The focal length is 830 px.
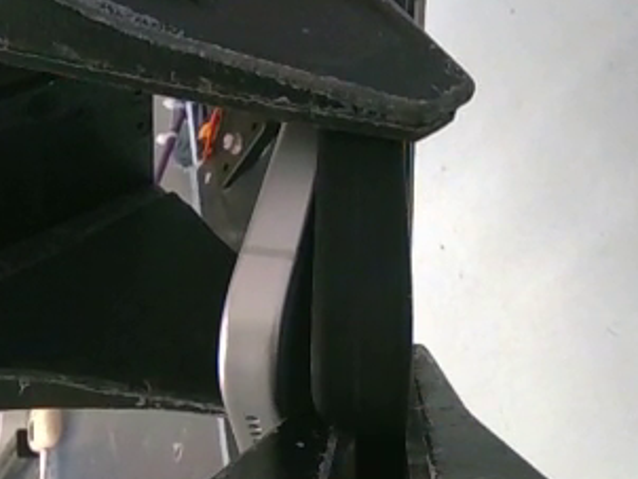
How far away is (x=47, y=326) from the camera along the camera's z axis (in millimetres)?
175

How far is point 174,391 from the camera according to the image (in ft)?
0.551

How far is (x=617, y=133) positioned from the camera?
0.898ft

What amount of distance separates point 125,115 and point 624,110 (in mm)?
167

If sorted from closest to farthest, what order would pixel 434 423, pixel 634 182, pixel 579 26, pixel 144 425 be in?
pixel 434 423, pixel 634 182, pixel 579 26, pixel 144 425

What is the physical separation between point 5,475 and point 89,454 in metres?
0.221

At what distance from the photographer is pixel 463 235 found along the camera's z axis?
1.101ft

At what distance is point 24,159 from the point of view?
0.182m

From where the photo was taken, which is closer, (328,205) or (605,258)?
(328,205)

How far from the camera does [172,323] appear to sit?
0.178 m

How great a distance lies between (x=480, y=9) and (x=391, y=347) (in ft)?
0.900

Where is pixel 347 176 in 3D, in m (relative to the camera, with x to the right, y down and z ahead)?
(0.004, -0.009, 0.118)

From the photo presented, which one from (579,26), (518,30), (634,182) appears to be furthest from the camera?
(518,30)

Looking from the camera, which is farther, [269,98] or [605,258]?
[605,258]

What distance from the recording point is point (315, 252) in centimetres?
11.4

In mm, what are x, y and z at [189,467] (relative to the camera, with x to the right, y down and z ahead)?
(-81, 144, 524)

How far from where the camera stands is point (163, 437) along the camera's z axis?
0.566 meters

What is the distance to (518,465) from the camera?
0.087 meters

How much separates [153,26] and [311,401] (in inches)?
2.15

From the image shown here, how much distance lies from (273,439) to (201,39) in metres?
0.053

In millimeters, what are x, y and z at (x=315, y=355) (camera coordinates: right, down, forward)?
(0, 15, 109)

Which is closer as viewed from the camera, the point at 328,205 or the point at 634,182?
the point at 328,205
